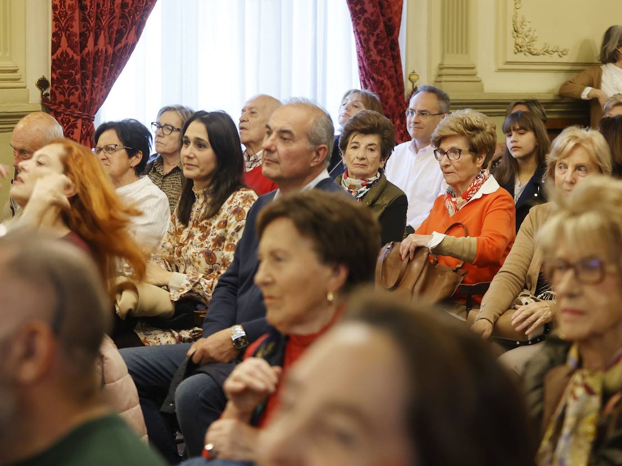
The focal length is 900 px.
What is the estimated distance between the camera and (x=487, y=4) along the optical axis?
7341 millimetres

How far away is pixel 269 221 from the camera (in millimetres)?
2203

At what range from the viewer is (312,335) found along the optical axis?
2123 millimetres

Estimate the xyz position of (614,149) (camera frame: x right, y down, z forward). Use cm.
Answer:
(144, -39, 426)

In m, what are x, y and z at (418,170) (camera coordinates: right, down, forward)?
(0.64, -0.37, 5.32)

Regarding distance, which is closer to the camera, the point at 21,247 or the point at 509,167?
the point at 21,247

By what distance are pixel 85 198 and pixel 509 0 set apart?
5343 millimetres

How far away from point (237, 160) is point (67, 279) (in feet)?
8.92

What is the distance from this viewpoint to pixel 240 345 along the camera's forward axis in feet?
9.75

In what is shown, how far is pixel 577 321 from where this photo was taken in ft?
5.83

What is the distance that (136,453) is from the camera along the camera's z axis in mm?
1289

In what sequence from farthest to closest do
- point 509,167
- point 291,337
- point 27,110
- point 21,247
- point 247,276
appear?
point 27,110 > point 509,167 > point 247,276 > point 291,337 > point 21,247

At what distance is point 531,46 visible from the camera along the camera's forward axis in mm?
7497

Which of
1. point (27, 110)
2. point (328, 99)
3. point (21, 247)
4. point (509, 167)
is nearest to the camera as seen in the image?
point (21, 247)

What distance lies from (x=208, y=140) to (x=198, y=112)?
29cm

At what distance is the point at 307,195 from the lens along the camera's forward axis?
85.5 inches

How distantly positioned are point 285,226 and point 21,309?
3.08ft

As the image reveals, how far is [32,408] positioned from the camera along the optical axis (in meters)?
1.30

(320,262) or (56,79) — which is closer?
(320,262)

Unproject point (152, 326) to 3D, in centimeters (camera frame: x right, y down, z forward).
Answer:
(-61, 36, 350)

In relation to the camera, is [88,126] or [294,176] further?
[88,126]

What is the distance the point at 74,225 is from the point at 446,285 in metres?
1.37

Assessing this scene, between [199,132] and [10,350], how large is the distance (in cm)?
283
